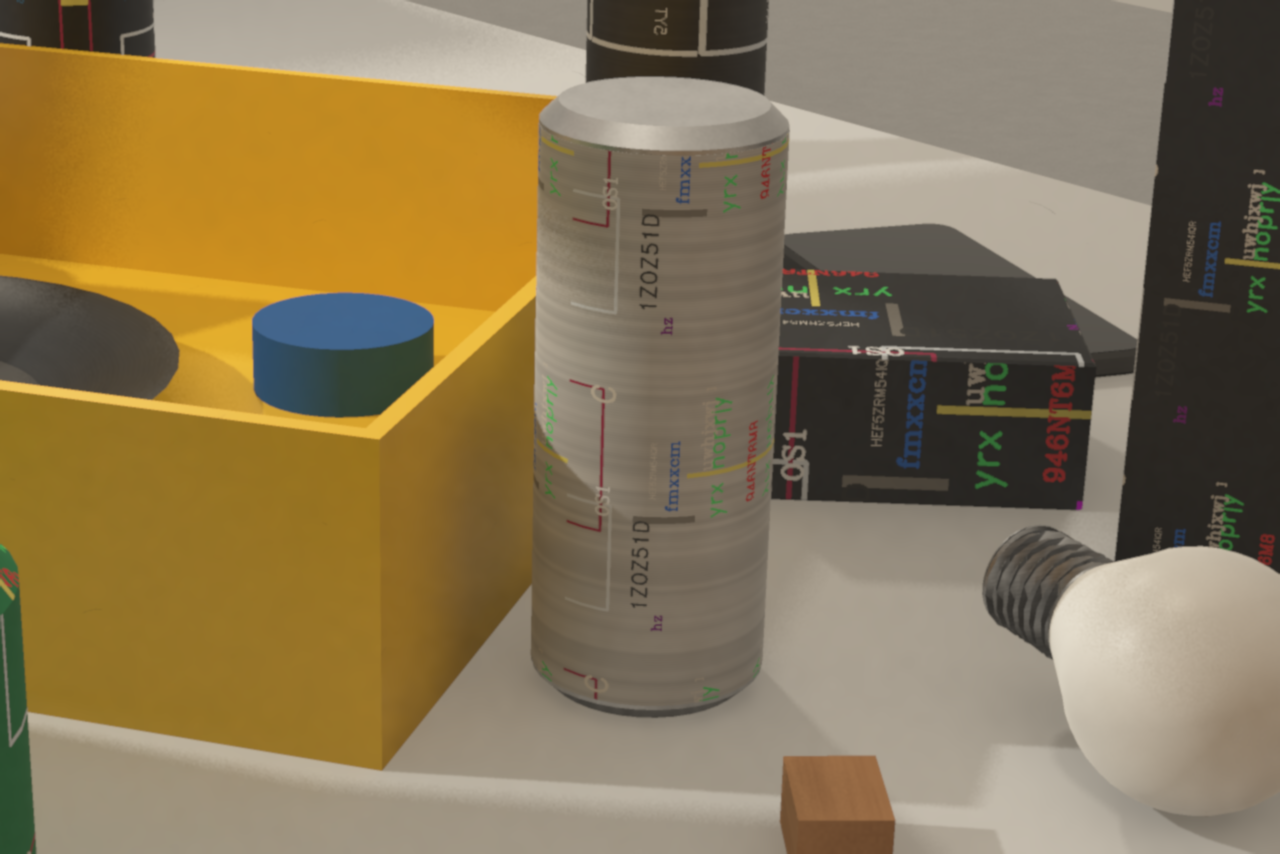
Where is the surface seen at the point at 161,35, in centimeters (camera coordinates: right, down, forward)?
(-23.1, -18.9, 120.7)

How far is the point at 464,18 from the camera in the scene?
4.155ft

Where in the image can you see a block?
[835,806]

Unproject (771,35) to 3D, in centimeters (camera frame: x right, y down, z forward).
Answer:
(28.7, -85.5, 545.8)

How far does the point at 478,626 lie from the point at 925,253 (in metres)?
0.337

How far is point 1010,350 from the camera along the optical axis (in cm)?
66.7

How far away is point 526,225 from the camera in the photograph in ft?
2.619

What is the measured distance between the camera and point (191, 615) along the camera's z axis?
1.730 ft

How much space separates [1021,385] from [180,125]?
0.310 meters

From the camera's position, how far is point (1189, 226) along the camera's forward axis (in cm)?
54.0

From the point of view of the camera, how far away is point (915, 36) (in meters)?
5.493

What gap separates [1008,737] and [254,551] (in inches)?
6.68

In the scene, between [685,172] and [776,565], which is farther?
[776,565]

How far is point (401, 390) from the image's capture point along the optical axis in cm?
72.1

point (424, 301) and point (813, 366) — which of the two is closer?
point (813, 366)

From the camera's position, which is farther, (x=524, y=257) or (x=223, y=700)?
(x=524, y=257)

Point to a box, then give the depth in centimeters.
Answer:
(930, 391), 66.2 centimeters

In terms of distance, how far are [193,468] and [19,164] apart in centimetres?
36.0

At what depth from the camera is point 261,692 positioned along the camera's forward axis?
529mm
